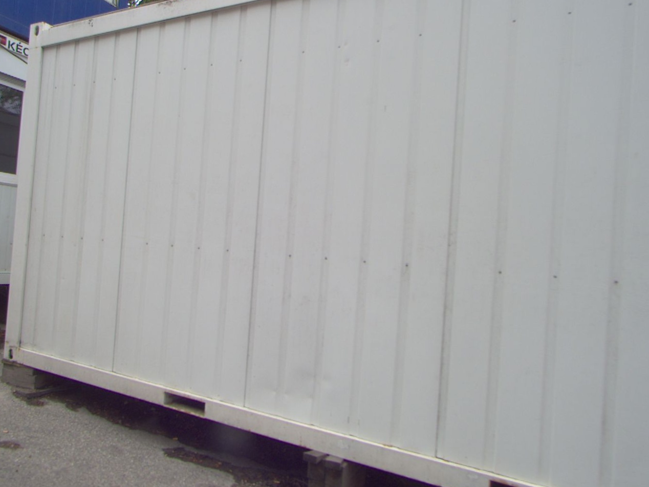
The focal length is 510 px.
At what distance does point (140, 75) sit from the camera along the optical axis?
356 cm

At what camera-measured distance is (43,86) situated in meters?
4.01

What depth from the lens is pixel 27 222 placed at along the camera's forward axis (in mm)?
4029

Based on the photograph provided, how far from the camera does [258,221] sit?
10.3 feet

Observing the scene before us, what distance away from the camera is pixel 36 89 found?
403 cm

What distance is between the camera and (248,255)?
3.15 metres
